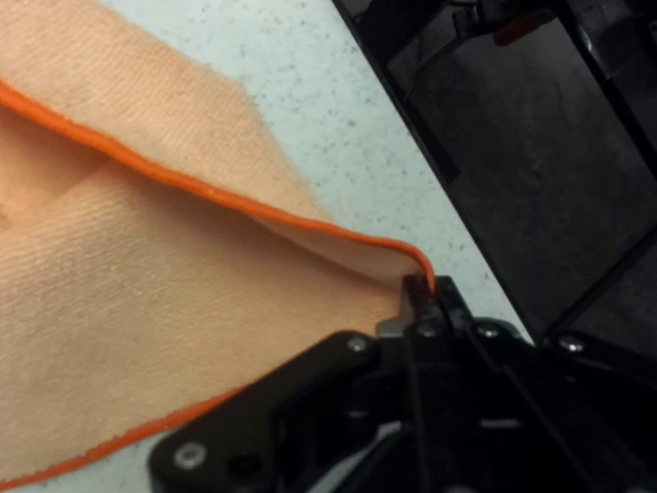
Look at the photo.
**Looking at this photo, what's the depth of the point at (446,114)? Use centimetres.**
Maybe 108.8 centimetres.

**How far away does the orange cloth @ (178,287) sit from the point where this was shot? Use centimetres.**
It's about 17.1 centimetres away.

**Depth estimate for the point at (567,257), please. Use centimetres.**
Roughly 116.6 centimetres from the viewpoint.

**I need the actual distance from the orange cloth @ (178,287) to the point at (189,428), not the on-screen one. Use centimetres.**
It comes to 8.4 centimetres.

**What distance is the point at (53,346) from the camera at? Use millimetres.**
The camera is 160 millimetres from the point at (53,346).

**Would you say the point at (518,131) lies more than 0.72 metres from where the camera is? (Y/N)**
Y.

